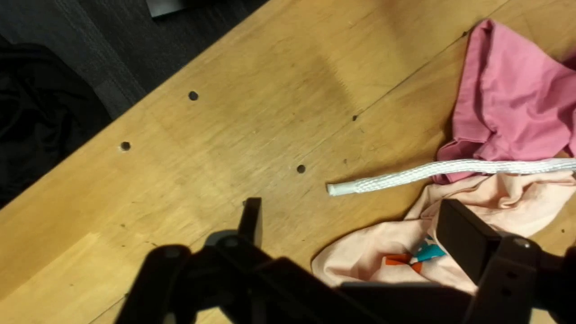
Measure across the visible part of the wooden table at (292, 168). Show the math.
True span ≈ 24.5 cm
Edge pixels: (203, 52), (343, 233)
Span in pixels = sqrt((343 - 203)^2 + (233 - 52)^2) = 229 px
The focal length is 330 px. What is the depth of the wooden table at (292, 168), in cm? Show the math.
Depth = focal length * true span / span in pixels = 330 * 24.5 / 229 = 35.3 cm
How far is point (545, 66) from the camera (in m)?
0.345
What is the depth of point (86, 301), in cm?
34.8
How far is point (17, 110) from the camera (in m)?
1.006
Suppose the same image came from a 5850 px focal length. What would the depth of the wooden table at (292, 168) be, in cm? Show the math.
Depth = focal length * true span / span in pixels = 5850 * 24.5 / 229 = 625.9 cm
